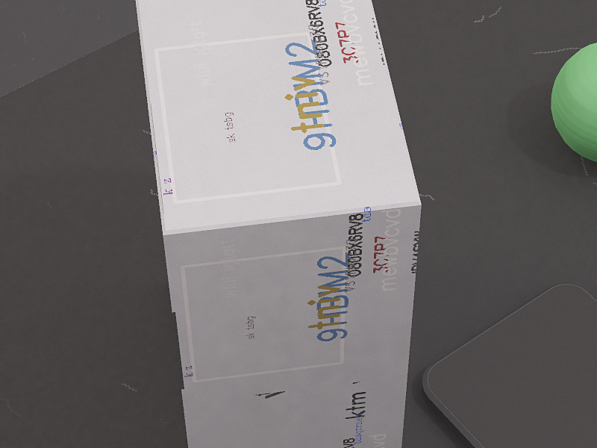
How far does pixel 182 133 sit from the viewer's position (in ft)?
1.439

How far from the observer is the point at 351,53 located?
45.6 centimetres

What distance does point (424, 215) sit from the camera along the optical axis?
23.91 inches

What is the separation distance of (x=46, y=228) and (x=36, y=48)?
98.0 centimetres

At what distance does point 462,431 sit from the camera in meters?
0.542

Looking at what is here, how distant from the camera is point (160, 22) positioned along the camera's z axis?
18.29 inches

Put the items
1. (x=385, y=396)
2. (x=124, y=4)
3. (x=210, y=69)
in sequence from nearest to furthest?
(x=210, y=69)
(x=385, y=396)
(x=124, y=4)

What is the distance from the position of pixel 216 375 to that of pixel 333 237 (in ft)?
0.223

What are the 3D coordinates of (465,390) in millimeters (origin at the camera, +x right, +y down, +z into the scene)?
(56, 56, 550)

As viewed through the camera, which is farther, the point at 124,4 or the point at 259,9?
the point at 124,4

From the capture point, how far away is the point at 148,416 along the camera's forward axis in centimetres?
55.4

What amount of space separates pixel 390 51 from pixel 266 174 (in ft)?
0.792

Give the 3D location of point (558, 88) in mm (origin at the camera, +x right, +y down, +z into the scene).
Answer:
(96, -50, 603)

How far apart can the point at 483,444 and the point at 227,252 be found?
0.150m

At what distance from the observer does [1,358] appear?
570 mm

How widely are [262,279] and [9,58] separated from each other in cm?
115.5

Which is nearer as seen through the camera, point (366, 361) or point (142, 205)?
point (366, 361)

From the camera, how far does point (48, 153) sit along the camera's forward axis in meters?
0.628

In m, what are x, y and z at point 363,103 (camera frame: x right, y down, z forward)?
(0.018, -0.033, 0.445)

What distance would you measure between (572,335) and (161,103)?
0.627ft

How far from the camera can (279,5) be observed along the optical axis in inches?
18.44

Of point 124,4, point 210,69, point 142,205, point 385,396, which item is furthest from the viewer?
point 124,4
